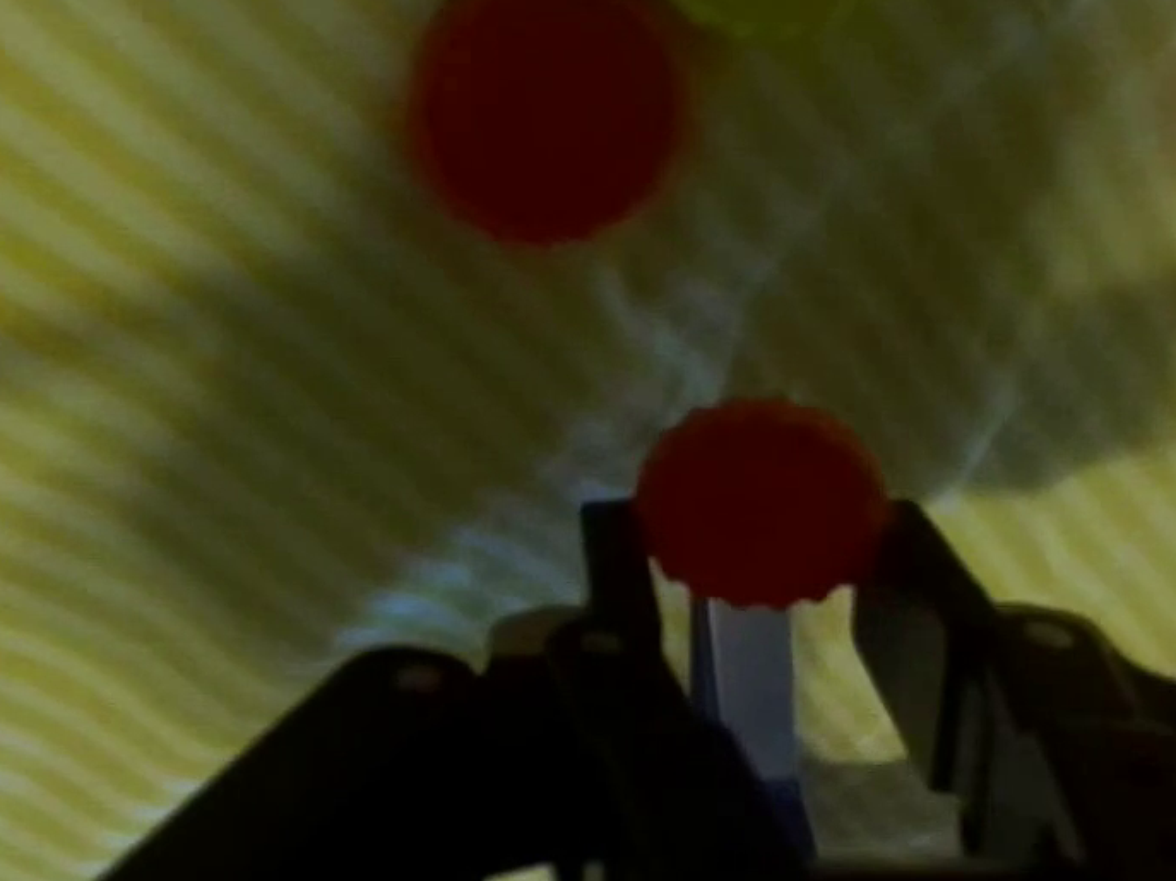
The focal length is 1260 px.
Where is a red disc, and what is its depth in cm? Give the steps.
Position in the image: (545, 82)
Opposite edges: (411, 91), (684, 118)
Span in the image = √((684 - 411)² + (118 - 91)²) = 274 px
Real span ≈ 3.1 cm
Depth = focal length × real span / span in the image = 1260 × 3.1 / 274 = 14.3 cm
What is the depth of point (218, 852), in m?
0.10
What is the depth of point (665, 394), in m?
0.17
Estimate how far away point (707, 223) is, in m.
0.16
